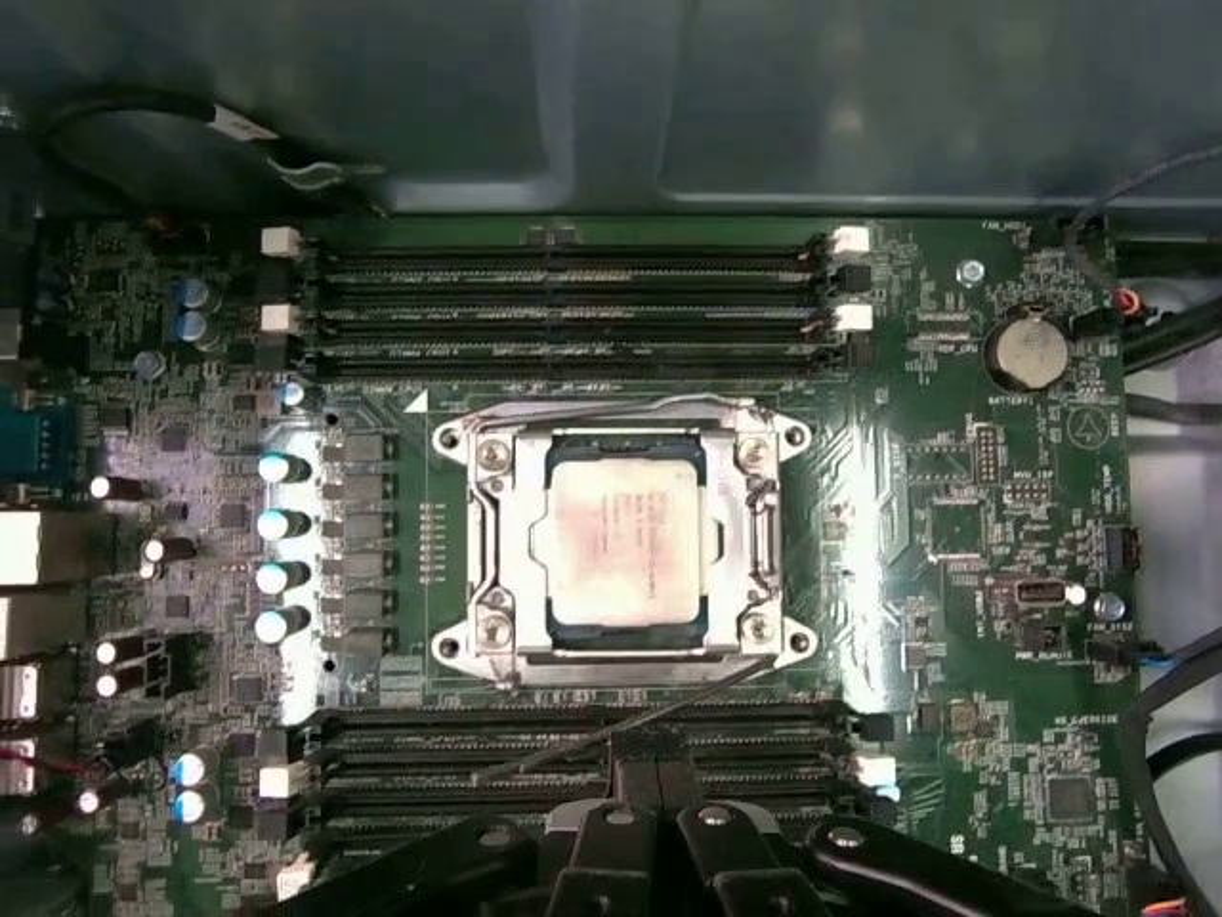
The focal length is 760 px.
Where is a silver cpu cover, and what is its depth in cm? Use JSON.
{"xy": [625, 516], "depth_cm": 19.8}
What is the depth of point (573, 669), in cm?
20.1
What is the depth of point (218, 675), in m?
0.199
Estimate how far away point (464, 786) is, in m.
0.197
